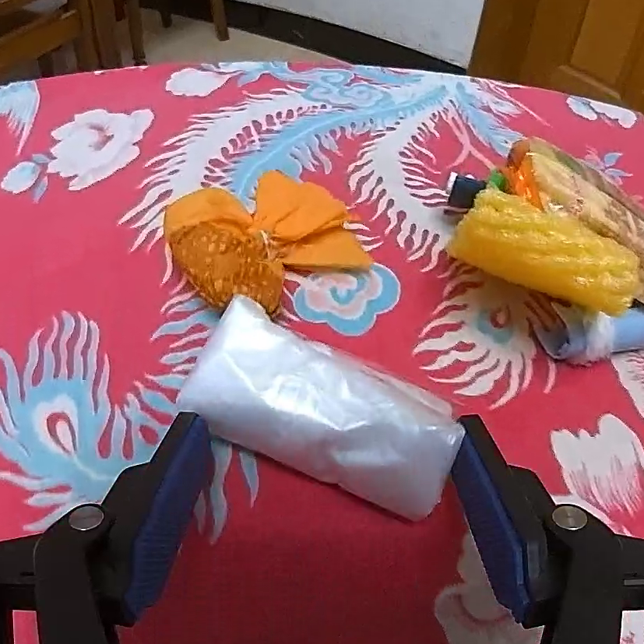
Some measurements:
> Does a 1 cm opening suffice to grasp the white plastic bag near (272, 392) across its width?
no
